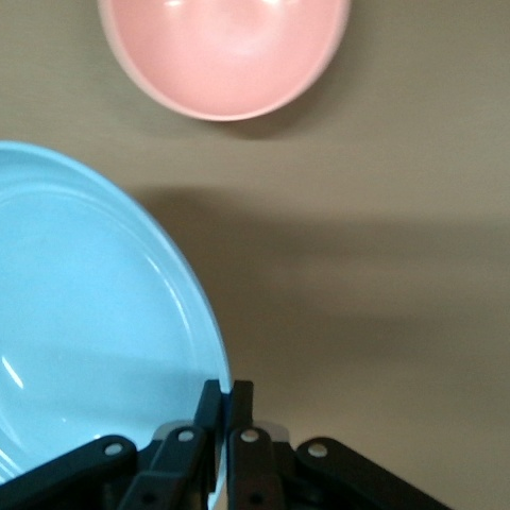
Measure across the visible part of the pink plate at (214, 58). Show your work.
Physical span: about 12.3 cm
Edge pixels: (118, 60), (329, 60)
Apparent span = 329 - 118 = 211 px
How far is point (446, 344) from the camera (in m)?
0.320
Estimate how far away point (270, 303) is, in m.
0.318
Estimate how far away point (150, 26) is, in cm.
26.0
